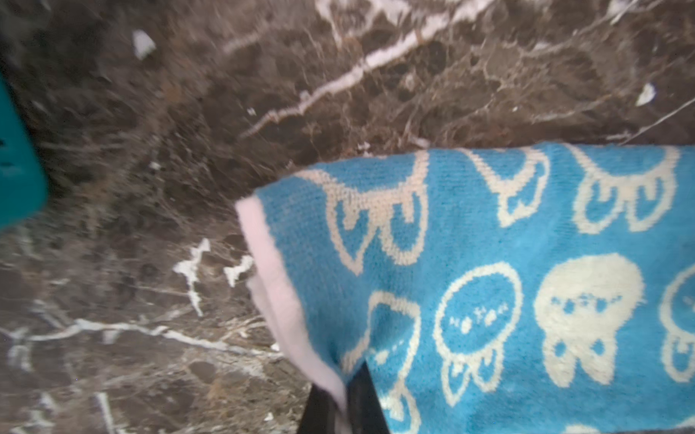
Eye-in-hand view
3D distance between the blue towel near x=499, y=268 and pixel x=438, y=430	7 cm.
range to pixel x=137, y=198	13 cm.
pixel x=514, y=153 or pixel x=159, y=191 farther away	Pixel x=159, y=191.
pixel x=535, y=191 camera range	10 cm.
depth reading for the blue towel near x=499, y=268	11 cm.
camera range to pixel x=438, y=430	12 cm.
